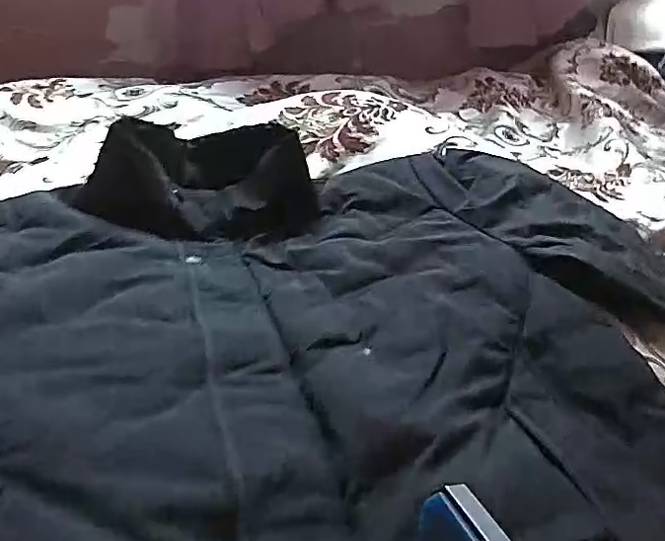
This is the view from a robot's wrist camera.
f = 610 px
pixel column 211, row 302 vs pixel column 78, row 522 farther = Pixel column 211, row 302
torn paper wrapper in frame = False
more distant: the dark coat located at column 229, row 419 or pixel column 76, row 524 = The dark coat located at column 229, row 419
